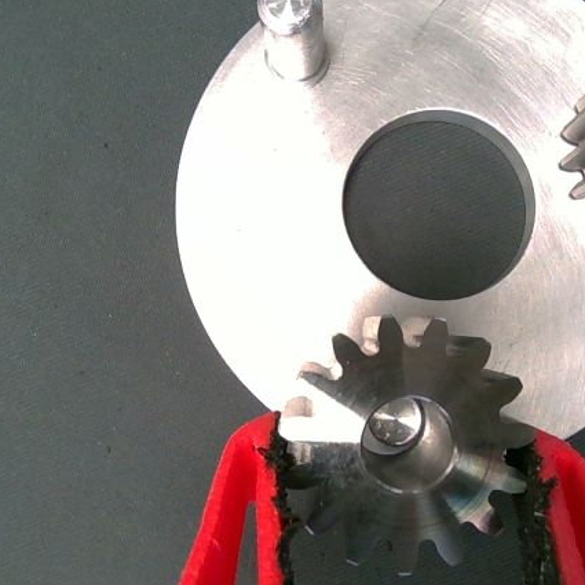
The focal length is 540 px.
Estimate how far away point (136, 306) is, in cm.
14.0
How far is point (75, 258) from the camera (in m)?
0.14
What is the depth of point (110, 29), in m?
0.14
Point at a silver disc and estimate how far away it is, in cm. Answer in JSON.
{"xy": [490, 54], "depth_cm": 14.0}
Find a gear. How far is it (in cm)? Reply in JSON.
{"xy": [401, 439], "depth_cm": 8.5}
